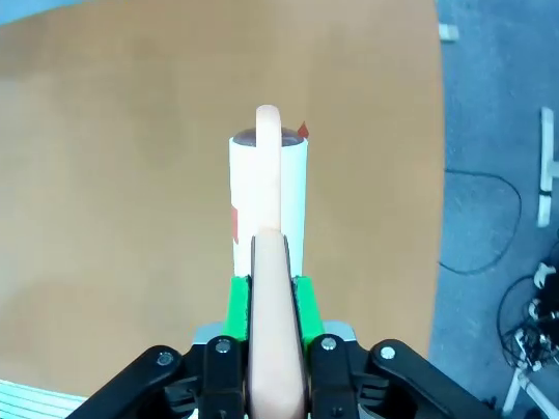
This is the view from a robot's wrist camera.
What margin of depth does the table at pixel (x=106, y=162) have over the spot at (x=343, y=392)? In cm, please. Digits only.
35.1

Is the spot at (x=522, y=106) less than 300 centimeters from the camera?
yes

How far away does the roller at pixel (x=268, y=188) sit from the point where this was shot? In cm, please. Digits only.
17.6

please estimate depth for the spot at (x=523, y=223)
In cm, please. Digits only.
117.6

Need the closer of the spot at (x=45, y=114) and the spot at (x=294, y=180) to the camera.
spot at (x=294, y=180)

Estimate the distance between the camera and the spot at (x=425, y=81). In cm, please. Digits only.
41.9

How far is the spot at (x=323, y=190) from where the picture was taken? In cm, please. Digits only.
44.4

